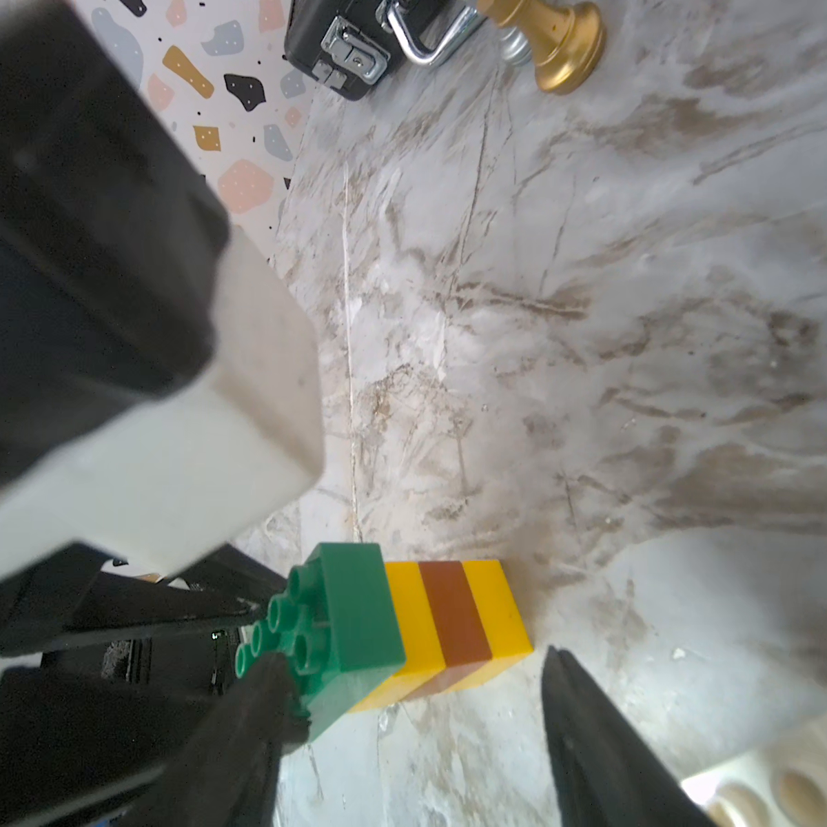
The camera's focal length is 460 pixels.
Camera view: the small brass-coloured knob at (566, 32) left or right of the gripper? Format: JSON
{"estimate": "right"}
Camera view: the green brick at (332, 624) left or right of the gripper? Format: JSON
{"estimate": "left"}
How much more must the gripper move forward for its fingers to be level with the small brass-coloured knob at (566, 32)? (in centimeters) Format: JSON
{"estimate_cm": 14.6}
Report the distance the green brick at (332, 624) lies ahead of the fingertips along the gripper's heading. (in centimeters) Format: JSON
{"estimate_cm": 1.9}
